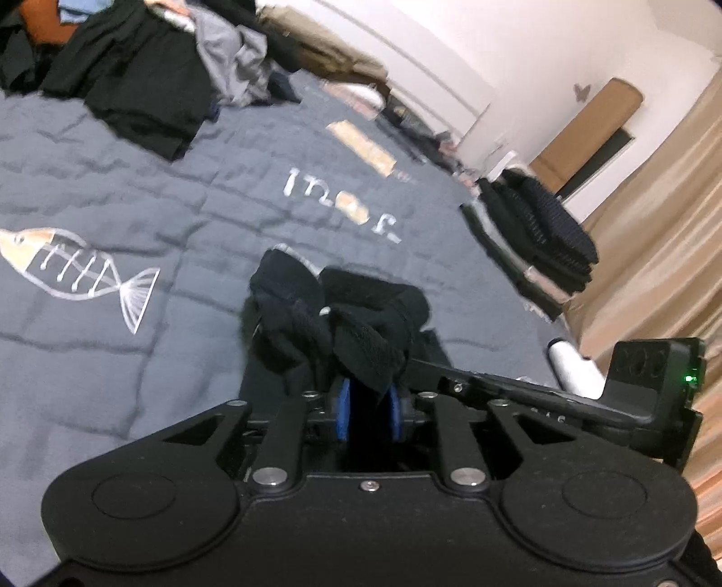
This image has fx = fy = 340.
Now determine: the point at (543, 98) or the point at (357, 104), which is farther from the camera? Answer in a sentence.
Between the point at (357, 104) and the point at (543, 98), the one that lies farther from the camera is the point at (543, 98).
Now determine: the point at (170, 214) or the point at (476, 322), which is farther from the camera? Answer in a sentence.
Between the point at (476, 322) and the point at (170, 214), the one that lies farther from the camera is the point at (476, 322).
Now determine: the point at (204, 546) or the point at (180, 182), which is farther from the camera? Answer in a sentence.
Between the point at (180, 182) and the point at (204, 546), the one that lies farther from the camera is the point at (180, 182).
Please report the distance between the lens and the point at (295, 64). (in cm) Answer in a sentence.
The camera is separated from the point at (295, 64) by 55.4 cm.
